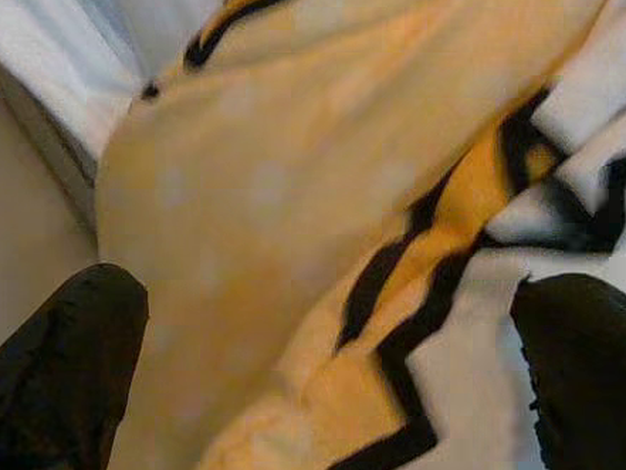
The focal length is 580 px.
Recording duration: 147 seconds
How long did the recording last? 147 seconds
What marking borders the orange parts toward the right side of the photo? Thick, jagged black lines
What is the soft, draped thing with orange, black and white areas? A piece of printed fabric
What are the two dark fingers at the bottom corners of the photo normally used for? They are normally used for gripping and holding objects.
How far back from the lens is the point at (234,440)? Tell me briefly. The z-distance from the camera to the point at (234,440) is 10.4 cm.
